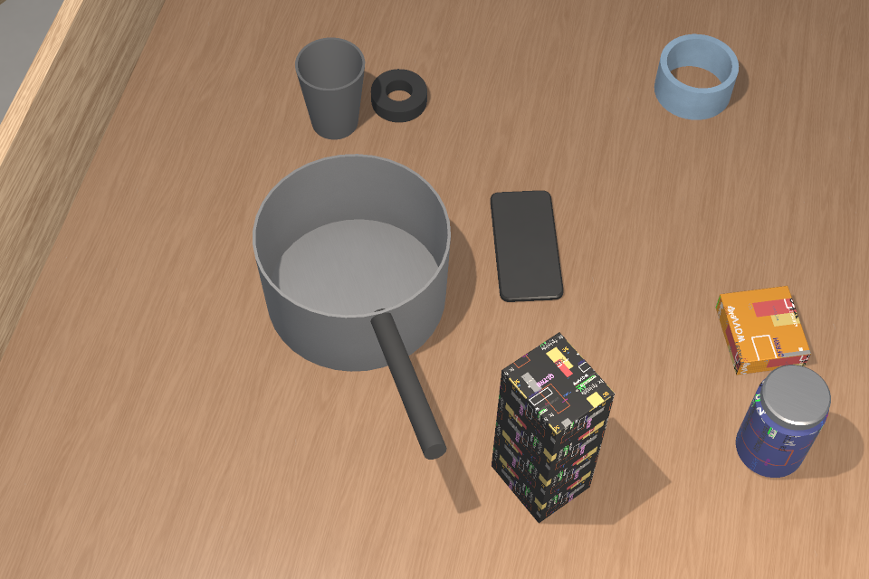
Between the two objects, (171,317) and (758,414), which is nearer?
(758,414)

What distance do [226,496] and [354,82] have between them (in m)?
0.472

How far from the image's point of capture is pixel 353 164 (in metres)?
1.416

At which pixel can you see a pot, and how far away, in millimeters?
(358, 266), 1465 millimeters

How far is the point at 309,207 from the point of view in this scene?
1.454m

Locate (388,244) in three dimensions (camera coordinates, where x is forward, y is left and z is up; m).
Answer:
(1.480, 0.050, 0.049)

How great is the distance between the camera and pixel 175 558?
1291mm

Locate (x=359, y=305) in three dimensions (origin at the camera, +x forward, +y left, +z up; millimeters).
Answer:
(1439, 80, -17)

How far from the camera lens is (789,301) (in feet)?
4.652

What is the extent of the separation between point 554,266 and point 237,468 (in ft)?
1.326

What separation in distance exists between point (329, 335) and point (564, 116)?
43.6cm

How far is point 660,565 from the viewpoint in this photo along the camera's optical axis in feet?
4.237

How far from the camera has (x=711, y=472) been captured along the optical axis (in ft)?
4.408

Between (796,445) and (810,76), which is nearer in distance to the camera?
(796,445)

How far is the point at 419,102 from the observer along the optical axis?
1.568m

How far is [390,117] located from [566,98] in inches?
8.34

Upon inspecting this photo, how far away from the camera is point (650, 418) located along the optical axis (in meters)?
1.375

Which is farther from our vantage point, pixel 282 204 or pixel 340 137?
pixel 340 137
